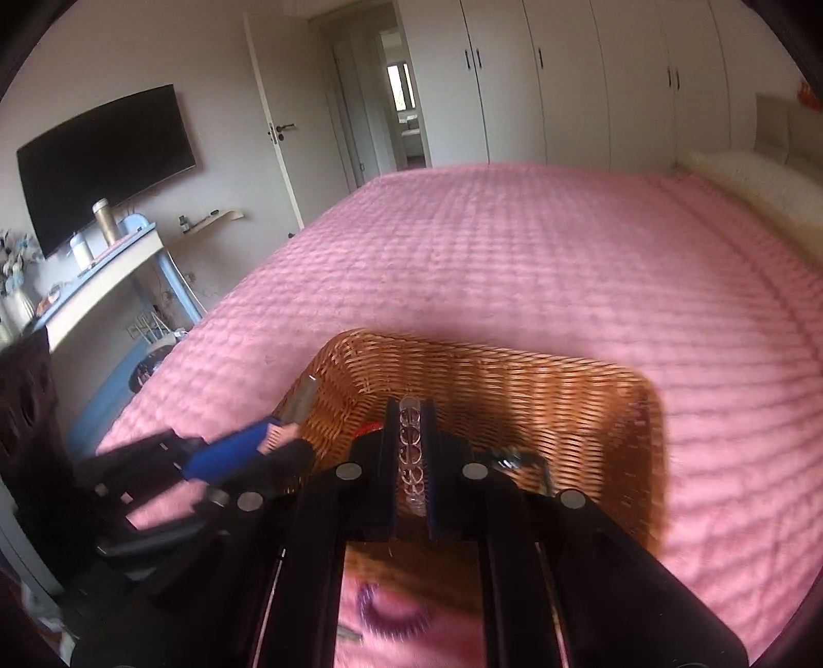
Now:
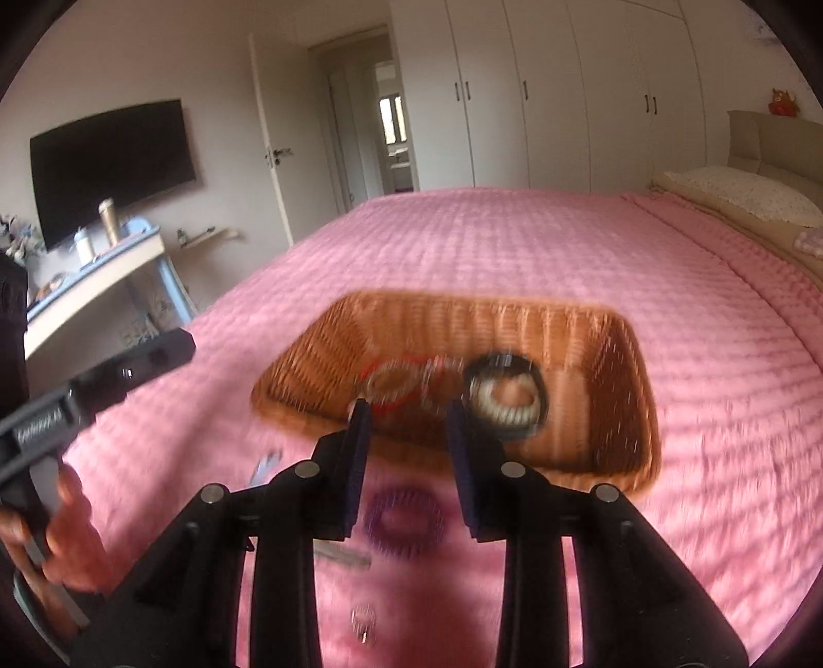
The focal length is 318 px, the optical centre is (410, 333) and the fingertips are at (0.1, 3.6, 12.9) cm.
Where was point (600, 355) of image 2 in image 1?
[621, 421]
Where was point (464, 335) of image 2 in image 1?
[470, 389]
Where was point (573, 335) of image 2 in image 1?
[595, 398]
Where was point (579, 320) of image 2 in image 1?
[602, 383]
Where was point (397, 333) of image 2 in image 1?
[396, 380]
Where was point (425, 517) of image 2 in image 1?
[413, 606]
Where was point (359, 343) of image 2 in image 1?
[353, 389]
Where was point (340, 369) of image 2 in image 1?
[333, 423]
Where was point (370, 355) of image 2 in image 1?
[366, 404]
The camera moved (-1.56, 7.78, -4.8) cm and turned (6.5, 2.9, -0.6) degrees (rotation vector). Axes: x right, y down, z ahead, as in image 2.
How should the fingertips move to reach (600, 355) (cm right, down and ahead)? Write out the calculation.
Match in image 1: (621, 421)
Lens distortion: too large to triangulate
Estimated depth ≈ 25.1 cm
Right of the camera ≈ 17.2 cm
Down from the camera ≈ 2.0 cm
Offset = (right, down, depth) - fingertips = (17.2, 2.0, 25.1) - (0.1, 3.6, 12.9) = (17.1, -1.6, 12.2) cm
Between the fingers? no
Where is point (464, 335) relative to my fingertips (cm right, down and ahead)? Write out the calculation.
Match in image 1: (470, 389)
Lens distortion: small
Corrected for the turn = (470, 389) rotated by (-6.5, -2.9, 0.6) degrees = (454, 427)
Shift in y = 427 - 335 = 92 px
Pixels from centre = 427 - 333 = 94 px
Depth = (focal length · move down - pixels from centre · move ahead) / shift = (318 · 7.78 - 94 · (-4.8)) / 92 = (2474.04 - (-451.2)) / 92 = 2925.24 / 92 = 31.8 cm
Right of the camera = (x - centre x) · depth / focal length = (464 - 410) · 31.8 / 318 = 5.4 cm
Down from the camera = (y - centre y) · depth / focal length = (335 - 333) · 31.8 / 318 = 0.2 cm
Offset = (right, down, depth) - fingertips = (5.4, 0.2, 31.8) - (0.1, 3.6, 12.9) = (5.3, -3.4, 18.9) cm
Between the fingers? no
